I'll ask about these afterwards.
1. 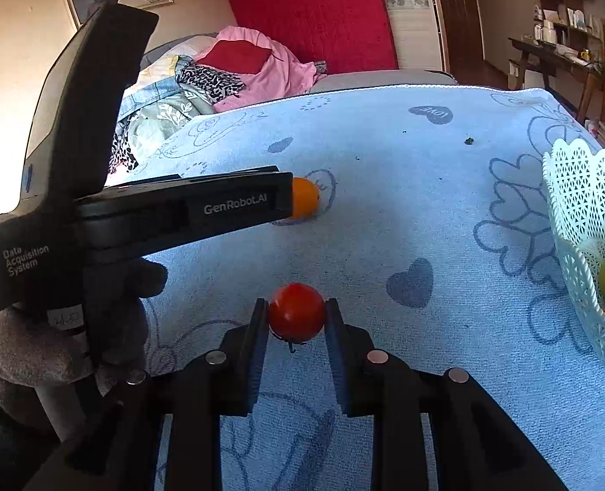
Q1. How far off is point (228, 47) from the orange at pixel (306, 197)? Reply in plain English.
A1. The estimated distance from point (228, 47) to the orange at pixel (306, 197) is 1.916 m.

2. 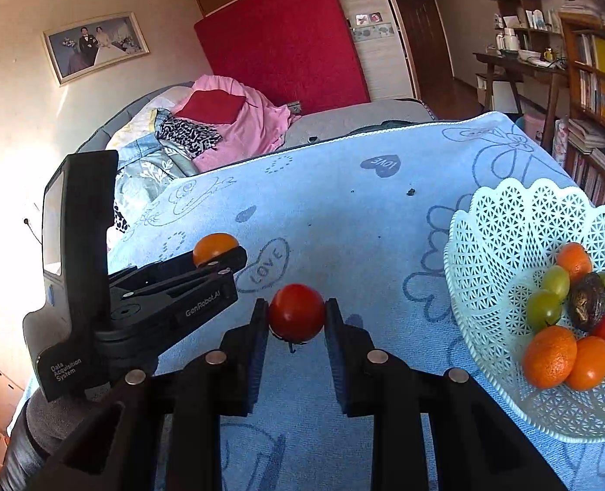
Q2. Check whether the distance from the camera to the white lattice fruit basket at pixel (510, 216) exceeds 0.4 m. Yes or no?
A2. no

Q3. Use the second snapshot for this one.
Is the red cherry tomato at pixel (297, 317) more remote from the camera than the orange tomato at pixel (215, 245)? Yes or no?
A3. no

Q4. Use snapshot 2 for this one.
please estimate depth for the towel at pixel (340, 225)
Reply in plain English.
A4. The camera's distance to the towel at pixel (340, 225) comes out to 0.304 m.

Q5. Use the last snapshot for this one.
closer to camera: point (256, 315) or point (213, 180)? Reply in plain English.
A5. Of point (213, 180) and point (256, 315), the one nearer the lens is point (256, 315).

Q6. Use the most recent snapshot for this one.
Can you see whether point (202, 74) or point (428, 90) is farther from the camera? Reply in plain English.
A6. In terms of distance to the camera, between point (202, 74) and point (428, 90) the larger belongs to point (428, 90).

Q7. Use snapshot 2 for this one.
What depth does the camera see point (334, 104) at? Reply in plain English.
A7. Point (334, 104) is at a depth of 2.717 m.

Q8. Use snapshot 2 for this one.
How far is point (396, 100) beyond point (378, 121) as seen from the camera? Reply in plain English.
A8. From the viewpoint, point (396, 100) is farther than point (378, 121) by approximately 0.315 m.

